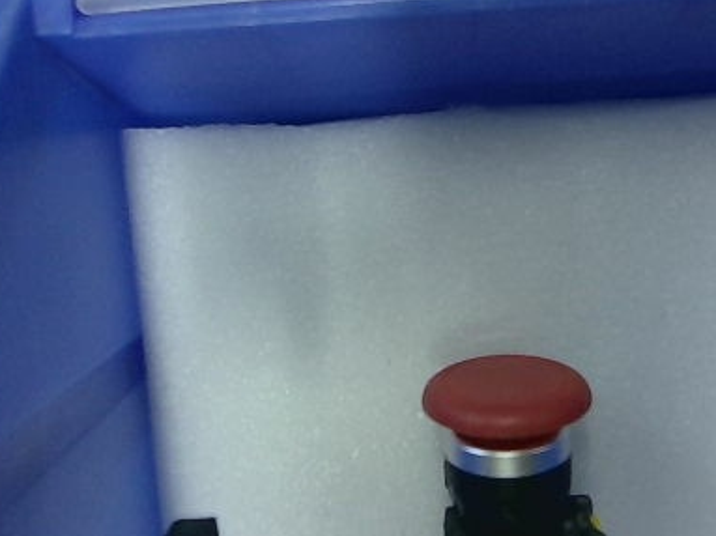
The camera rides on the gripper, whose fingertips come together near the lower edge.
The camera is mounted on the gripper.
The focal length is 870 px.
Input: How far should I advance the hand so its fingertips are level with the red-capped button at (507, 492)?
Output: 3.0 cm
